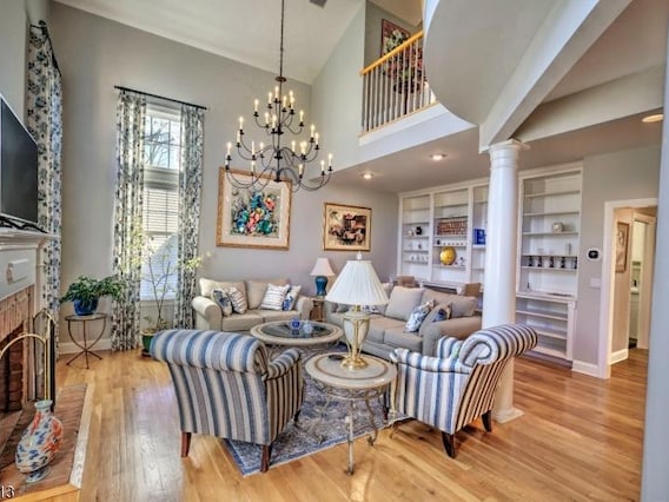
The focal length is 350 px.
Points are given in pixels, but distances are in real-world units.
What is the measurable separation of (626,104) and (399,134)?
2.21 metres

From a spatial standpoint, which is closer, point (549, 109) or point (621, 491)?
point (621, 491)

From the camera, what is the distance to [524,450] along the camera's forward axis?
2646mm

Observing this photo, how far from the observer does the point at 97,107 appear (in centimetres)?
453

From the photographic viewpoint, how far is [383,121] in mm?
4839

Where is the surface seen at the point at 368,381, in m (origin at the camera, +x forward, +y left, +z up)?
(2.27, -0.21, -0.83)

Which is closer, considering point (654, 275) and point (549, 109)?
point (654, 275)

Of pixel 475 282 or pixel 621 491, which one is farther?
pixel 475 282

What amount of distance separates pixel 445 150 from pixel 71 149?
4673 mm

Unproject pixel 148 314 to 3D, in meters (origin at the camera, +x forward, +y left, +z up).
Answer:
(4.96, 2.62, -0.89)

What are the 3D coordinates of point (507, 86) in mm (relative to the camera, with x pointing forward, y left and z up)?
(2653, -1276, 1216)

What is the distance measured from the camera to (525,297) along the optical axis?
513 centimetres

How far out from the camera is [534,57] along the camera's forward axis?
2.13 m

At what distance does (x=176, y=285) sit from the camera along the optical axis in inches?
201

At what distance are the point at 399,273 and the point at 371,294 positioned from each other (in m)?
5.33

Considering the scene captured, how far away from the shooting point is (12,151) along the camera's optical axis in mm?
2205

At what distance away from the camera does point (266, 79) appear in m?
5.85

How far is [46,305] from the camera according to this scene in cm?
348

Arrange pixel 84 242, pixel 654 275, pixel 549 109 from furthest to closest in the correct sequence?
pixel 84 242 > pixel 549 109 > pixel 654 275

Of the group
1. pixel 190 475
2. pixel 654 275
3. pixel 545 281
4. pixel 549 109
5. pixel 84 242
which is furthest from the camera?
pixel 545 281

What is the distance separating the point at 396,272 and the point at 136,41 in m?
5.89

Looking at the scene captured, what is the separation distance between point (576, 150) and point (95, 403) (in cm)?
561

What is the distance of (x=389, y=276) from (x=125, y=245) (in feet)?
16.1
